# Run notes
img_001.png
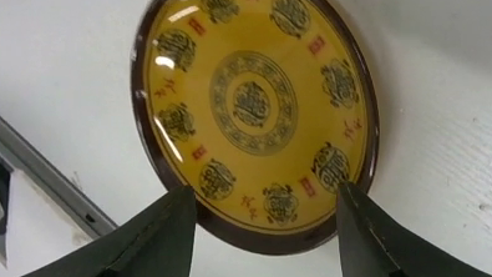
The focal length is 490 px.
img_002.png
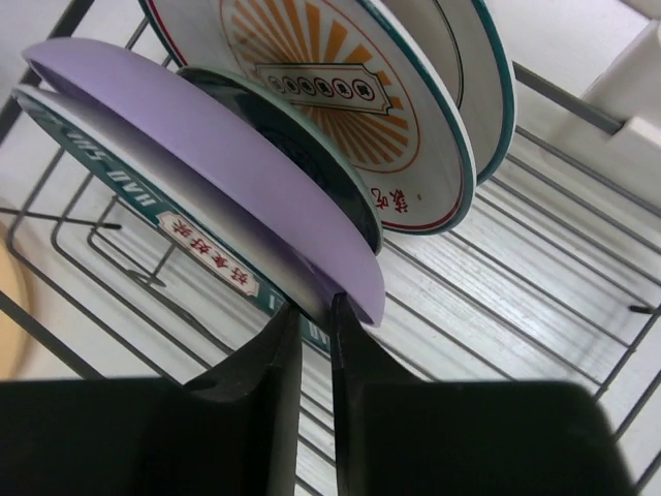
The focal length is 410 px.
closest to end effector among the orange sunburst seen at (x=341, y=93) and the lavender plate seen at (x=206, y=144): The lavender plate.
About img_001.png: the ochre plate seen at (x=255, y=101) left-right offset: 0.008 m to the left.
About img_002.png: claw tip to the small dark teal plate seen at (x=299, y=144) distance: 0.083 m.
